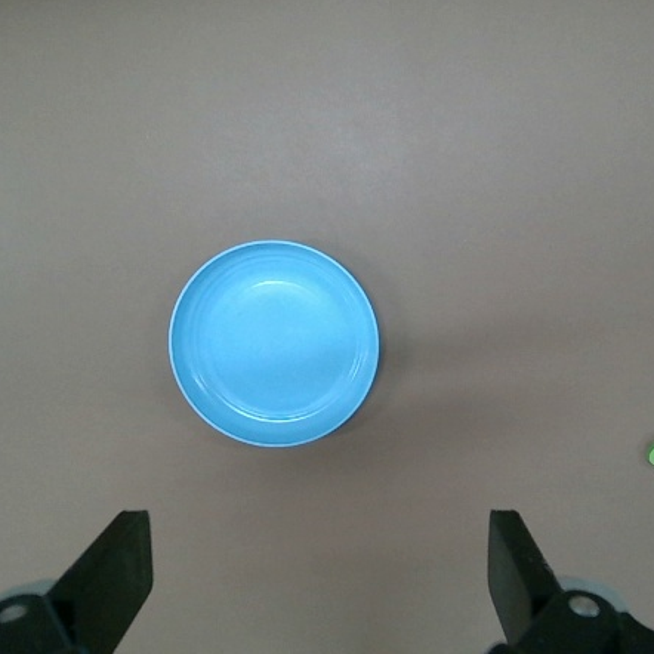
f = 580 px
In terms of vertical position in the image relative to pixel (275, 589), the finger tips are further up.
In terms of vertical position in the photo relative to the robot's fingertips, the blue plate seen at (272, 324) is further up.
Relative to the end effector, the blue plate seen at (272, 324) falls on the left.
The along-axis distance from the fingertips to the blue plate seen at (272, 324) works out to 39 centimetres.
